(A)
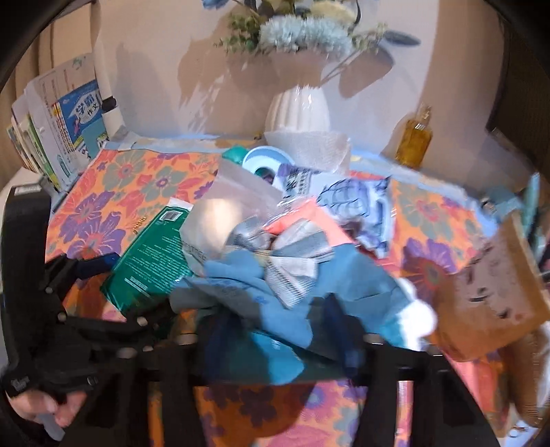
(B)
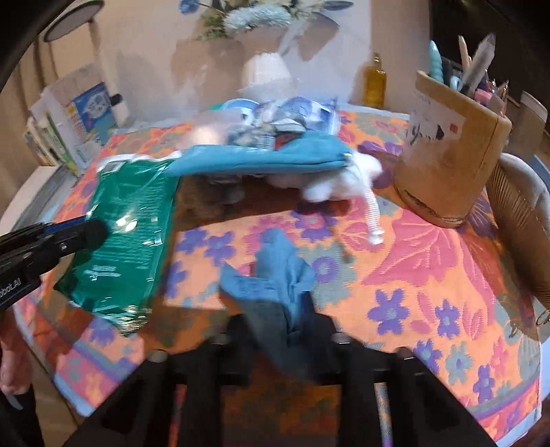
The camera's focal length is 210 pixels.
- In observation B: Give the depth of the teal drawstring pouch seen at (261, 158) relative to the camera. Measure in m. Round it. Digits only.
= 0.13
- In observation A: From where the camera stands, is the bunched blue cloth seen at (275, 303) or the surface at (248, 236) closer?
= bunched blue cloth seen at (275, 303)
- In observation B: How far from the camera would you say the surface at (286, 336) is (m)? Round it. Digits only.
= 0.10
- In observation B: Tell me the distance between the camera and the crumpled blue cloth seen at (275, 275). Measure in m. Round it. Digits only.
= 0.12
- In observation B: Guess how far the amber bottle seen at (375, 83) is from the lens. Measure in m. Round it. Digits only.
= 0.30
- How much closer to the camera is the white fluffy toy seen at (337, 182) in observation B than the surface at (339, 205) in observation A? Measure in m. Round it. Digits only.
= 0.04
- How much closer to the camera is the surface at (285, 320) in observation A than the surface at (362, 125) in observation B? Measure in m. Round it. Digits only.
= 0.17
